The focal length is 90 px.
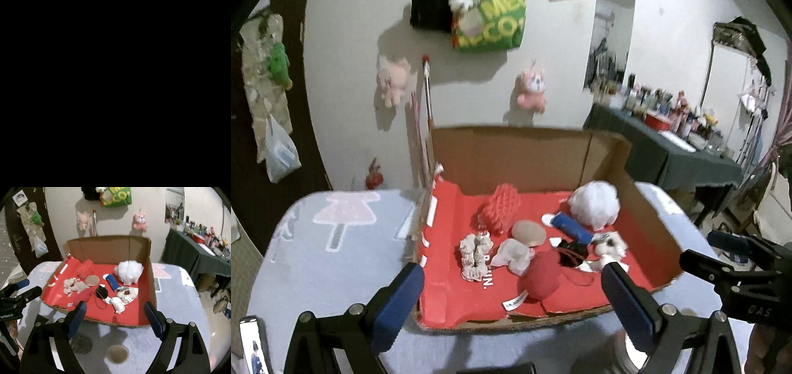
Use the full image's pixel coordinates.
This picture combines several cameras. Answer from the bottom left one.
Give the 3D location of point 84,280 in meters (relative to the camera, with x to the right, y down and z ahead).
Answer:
(-0.119, 0.008, 0.341)

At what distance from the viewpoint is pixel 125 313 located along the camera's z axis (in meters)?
0.236

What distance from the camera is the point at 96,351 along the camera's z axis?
166mm

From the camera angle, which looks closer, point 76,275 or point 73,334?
point 73,334

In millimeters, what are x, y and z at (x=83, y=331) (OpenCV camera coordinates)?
(-86, 146, 206)

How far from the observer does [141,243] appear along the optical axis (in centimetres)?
29.9

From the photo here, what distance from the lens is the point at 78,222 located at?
3.089 ft

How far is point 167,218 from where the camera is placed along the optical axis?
794 millimetres

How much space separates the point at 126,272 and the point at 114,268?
0.053 meters

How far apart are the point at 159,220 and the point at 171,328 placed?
123.4cm

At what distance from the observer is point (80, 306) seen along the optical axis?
9.3cm

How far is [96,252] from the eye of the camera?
36.7cm

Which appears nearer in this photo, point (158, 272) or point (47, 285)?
point (47, 285)

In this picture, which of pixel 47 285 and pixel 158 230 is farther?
pixel 158 230

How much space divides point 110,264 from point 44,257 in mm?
1316

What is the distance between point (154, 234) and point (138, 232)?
226 mm

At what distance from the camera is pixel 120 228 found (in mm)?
1040

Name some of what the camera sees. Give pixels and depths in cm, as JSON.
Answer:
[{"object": "white rolled cloth", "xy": [117, 304], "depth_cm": 23.8}]
